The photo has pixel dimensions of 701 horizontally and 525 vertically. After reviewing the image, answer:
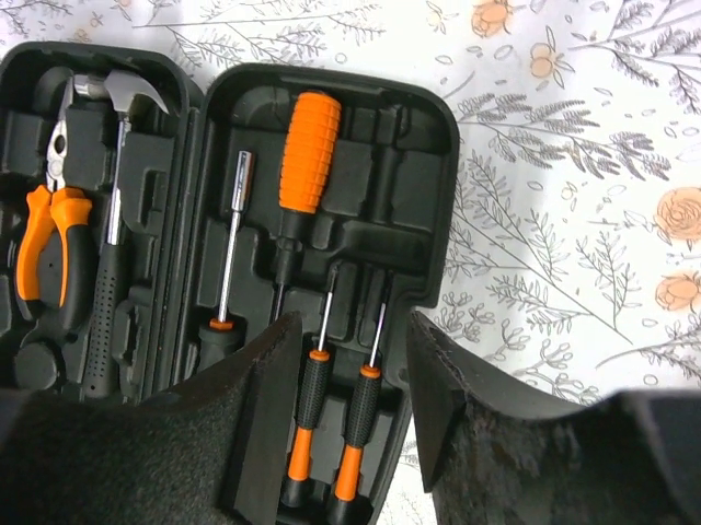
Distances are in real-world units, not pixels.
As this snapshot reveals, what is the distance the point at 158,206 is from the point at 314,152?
0.107 metres

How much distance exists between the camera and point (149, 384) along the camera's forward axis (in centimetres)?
26.3

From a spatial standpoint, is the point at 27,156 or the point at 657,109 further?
the point at 27,156

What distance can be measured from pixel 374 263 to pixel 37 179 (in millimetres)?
233

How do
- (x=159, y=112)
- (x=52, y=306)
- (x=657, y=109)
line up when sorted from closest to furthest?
(x=657, y=109)
(x=159, y=112)
(x=52, y=306)

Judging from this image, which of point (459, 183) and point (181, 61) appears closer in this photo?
point (459, 183)

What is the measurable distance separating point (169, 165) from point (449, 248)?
0.558 ft

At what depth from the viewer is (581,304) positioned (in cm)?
22.7

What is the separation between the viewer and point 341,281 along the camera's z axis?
0.233m

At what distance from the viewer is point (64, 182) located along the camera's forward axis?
274mm

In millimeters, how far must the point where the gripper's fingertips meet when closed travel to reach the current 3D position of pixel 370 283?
81

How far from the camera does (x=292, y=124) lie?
22.8cm

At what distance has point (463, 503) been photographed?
0.238 feet

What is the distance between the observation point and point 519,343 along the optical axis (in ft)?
0.774

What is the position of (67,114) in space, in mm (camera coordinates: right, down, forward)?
(-179, -96, 264)

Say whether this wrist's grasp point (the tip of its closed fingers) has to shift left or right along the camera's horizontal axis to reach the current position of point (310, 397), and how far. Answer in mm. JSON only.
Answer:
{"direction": "left", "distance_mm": 24}

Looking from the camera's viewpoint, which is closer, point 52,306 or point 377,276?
point 377,276

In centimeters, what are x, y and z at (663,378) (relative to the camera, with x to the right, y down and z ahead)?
(16.0, 5.8, 22.0)

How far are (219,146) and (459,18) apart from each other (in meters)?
0.150

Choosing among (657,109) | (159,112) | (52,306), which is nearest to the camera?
(657,109)

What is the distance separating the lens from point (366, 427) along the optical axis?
0.231m

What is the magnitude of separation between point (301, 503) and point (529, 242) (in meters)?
0.199

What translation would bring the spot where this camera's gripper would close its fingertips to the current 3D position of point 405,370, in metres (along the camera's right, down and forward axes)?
(0.028, 0.035, 0.075)

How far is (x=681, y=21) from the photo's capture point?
0.206 metres

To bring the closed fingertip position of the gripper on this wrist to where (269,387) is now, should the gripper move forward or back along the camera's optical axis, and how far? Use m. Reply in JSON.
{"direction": "back", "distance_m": 0.053}

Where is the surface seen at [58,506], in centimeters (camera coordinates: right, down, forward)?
(-2.4, 1.9, 3.4)

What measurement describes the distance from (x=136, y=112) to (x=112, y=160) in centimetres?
3.4
